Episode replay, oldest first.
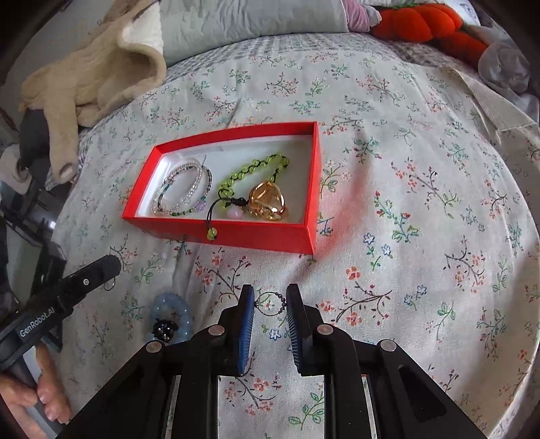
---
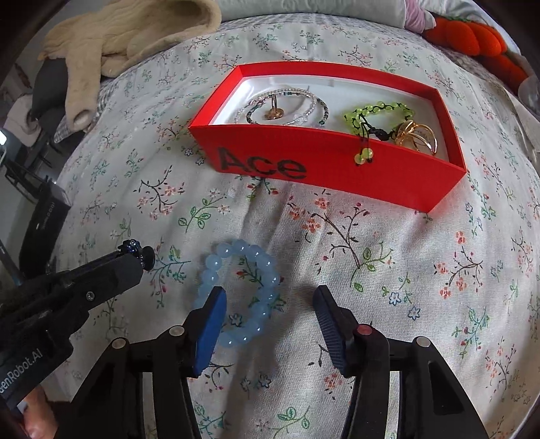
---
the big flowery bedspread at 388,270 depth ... 11.7 centimeters
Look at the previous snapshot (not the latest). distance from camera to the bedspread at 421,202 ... 15.7 centimeters
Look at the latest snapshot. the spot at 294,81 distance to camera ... 14.3 centimeters
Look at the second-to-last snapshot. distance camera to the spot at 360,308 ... 14.1 centimeters
